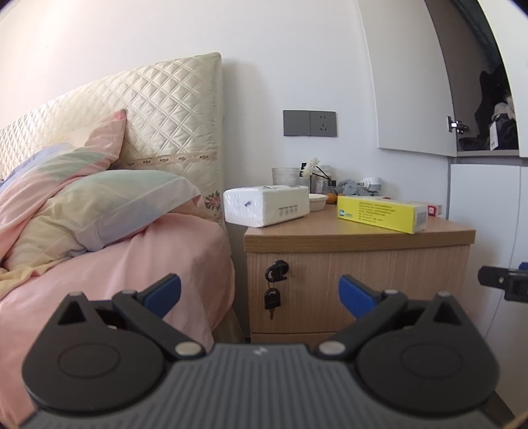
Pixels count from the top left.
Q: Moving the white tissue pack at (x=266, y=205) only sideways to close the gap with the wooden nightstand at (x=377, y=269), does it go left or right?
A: Right
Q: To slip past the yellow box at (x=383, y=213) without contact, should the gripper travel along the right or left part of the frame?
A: Left
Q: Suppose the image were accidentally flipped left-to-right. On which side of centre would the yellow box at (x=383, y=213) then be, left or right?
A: Left
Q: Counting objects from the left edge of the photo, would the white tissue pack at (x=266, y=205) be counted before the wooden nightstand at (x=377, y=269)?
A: Yes
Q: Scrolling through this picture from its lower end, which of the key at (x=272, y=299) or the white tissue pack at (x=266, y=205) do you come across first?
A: The key
